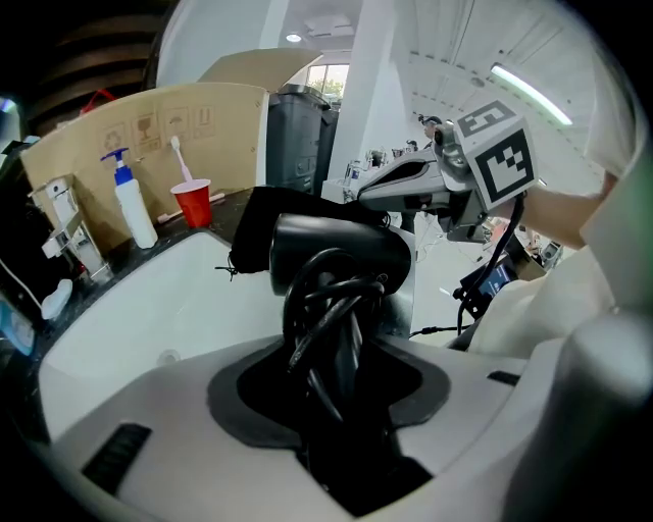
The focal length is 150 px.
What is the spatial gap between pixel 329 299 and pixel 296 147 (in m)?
1.04

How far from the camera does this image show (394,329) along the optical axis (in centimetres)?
15.8

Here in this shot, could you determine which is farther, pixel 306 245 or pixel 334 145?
pixel 334 145

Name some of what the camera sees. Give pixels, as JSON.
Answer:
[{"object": "black hair dryer", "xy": [261, 225]}]

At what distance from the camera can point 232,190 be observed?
37.8cm

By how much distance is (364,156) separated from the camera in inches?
47.15

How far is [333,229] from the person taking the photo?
0.403ft

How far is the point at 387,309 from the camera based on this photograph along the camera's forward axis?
17.7 cm

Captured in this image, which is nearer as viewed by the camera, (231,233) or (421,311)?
(231,233)

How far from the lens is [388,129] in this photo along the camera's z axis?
12.231 ft

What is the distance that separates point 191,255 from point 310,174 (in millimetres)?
1089

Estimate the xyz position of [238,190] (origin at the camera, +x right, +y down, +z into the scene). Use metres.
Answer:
(-0.266, -0.208, 0.397)

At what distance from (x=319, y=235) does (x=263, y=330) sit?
0.11 metres

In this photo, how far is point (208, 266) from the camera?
0.631 feet

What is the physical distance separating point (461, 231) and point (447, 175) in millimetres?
84

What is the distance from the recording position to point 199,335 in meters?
0.13

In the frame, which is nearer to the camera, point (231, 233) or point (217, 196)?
point (231, 233)

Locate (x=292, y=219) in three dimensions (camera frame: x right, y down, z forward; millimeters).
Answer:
(-29, -33, 120)
